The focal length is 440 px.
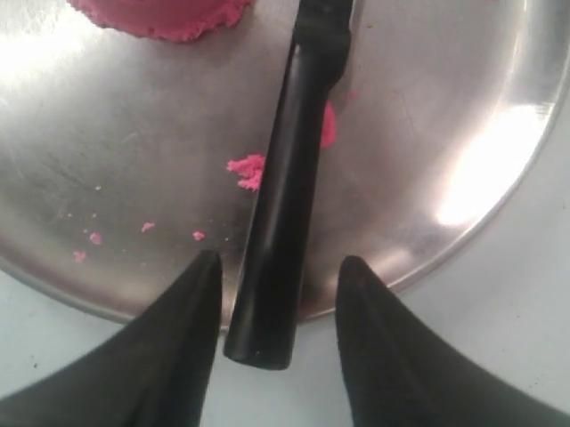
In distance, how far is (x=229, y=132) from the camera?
0.17 metres

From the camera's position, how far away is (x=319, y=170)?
0.547 feet

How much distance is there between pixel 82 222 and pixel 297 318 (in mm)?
86

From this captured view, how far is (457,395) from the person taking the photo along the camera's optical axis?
6.2 centimetres

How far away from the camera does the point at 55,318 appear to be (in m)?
0.17

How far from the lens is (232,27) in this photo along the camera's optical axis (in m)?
0.16

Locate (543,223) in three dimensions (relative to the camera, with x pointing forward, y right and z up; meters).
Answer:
(0.171, 0.101, -0.011)

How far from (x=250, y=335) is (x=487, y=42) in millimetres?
137

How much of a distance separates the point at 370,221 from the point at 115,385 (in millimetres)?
120

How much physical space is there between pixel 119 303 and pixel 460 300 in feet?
0.42

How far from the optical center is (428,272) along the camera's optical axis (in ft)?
0.53

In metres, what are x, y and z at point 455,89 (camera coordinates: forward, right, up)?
(0.167, 0.065, 0.040)

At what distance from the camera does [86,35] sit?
16.1 cm

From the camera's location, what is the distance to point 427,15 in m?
0.17

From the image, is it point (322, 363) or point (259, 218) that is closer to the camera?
point (259, 218)

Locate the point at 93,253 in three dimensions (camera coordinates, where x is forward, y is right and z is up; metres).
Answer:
(0.162, -0.069, -0.021)

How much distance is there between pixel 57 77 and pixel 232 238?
0.284 ft

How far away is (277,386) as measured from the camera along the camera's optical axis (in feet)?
0.56

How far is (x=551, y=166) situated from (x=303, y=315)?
111 millimetres
